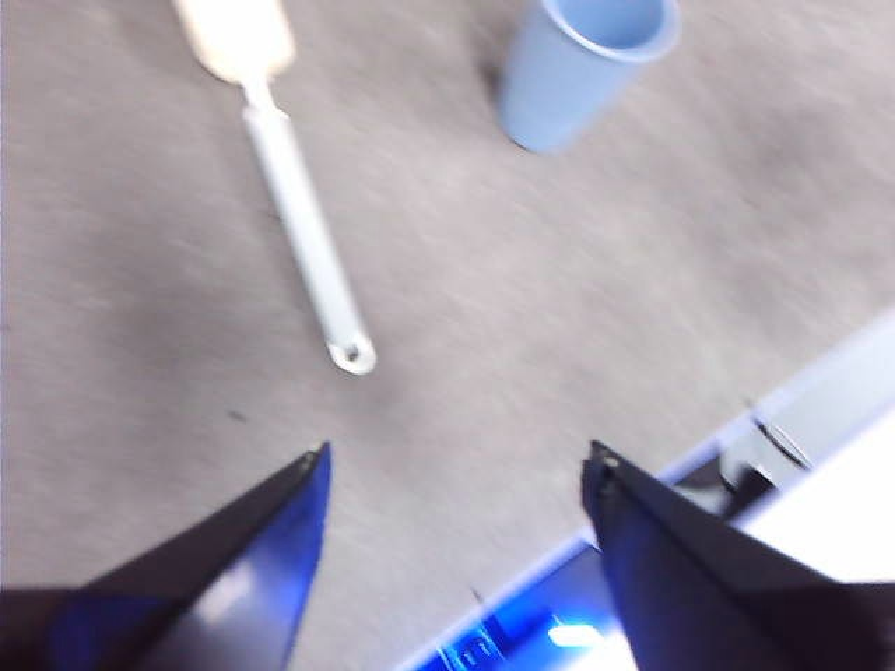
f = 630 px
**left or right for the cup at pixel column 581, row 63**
right

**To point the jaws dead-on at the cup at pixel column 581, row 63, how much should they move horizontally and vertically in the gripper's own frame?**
69 mm to the right, then 90 mm up

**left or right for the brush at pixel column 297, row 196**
left

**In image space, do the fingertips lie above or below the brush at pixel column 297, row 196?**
below

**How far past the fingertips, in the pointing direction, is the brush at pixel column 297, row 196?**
252 mm

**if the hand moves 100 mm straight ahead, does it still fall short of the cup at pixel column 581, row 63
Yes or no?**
yes

